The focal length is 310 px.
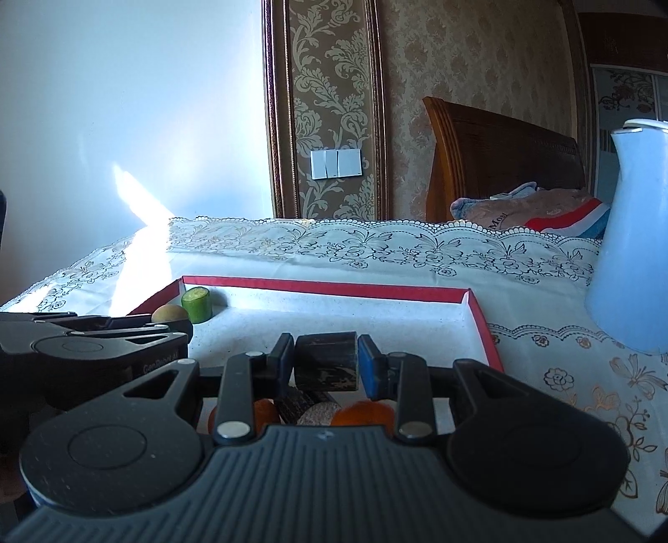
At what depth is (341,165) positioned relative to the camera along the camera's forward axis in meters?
0.94

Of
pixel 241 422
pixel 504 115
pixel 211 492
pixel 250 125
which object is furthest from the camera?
pixel 504 115

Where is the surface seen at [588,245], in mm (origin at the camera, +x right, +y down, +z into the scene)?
(502, -35, 430)

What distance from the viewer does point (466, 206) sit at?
1060 mm

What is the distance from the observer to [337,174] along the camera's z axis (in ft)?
3.11

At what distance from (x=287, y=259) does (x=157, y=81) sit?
2.326 feet

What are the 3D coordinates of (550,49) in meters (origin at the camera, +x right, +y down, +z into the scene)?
(1.618, -1.539, 1.363)

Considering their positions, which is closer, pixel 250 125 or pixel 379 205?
pixel 250 125

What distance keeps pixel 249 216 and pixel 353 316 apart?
0.70 metres

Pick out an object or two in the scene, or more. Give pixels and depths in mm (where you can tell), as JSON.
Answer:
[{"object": "tall pale blue jug", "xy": [630, 250]}, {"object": "dark brown cut chunk", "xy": [325, 361], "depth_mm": 137}]

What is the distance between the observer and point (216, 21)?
2.207 ft

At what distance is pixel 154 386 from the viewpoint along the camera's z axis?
7.2cm

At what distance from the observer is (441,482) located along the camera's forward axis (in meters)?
0.04

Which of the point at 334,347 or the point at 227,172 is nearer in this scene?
the point at 334,347

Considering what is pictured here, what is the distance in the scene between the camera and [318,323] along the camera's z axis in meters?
0.29

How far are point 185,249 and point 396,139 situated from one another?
2.807 ft

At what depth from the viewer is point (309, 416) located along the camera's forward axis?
0.519 feet

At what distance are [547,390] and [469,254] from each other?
28.7cm
